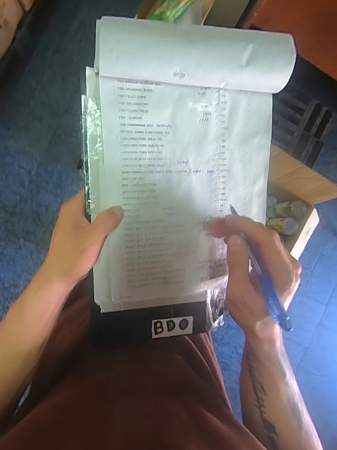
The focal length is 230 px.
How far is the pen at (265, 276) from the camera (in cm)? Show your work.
Edge pixels: (230, 205), (288, 331)
Actual size parallel to the image plane ≈ 14.1 cm
Size in pixels = √((288 − 230)² + (331 − 205)²) = 139 px
Distance = focal length × actual size ÷ size in pixels = 230 × 14.1 ÷ 139 = 23.3 cm
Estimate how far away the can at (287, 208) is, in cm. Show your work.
Edge pixels: (272, 208), (307, 208)
Actual size parallel to the image plane ≈ 16.3 cm
Size in pixels = 307 − 272 = 35 px
Distance = focal length × actual size ÷ size in pixels = 230 × 16.3 ÷ 35 = 107.1 cm
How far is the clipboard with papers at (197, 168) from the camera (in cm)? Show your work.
Edge pixels: (193, 24), (162, 338)
Actual size parallel to the image plane ≈ 38.4 cm
Size in pixels = √((193 − 162)² + (338 − 24)²) = 316 px
Distance = focal length × actual size ÷ size in pixels = 230 × 38.4 ÷ 316 = 27.9 cm
